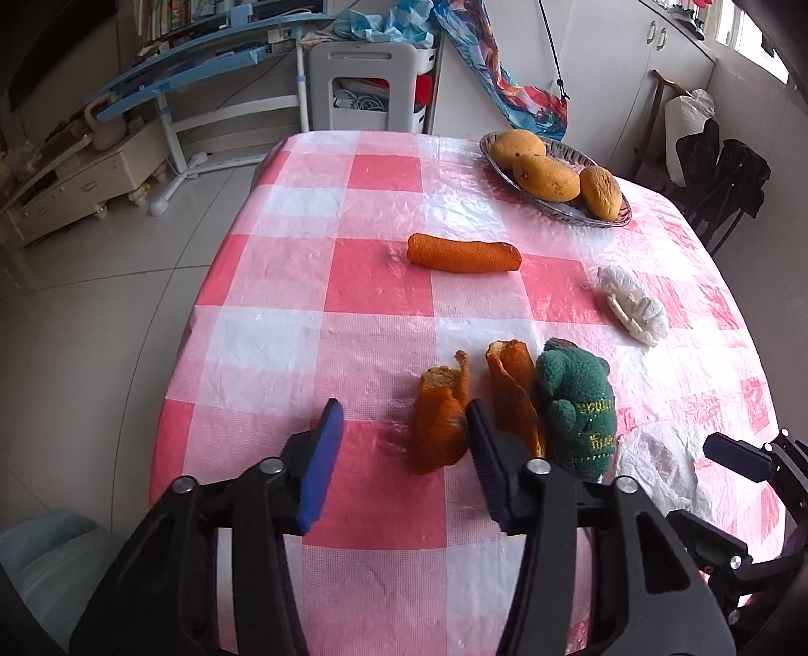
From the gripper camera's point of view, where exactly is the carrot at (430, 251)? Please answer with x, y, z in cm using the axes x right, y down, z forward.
[1.6, -4.2, 16.5]
